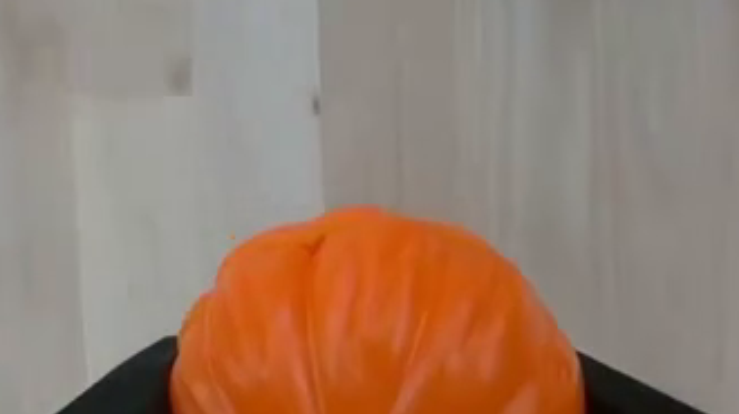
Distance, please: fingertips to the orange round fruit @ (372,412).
approx. 0.038 meters
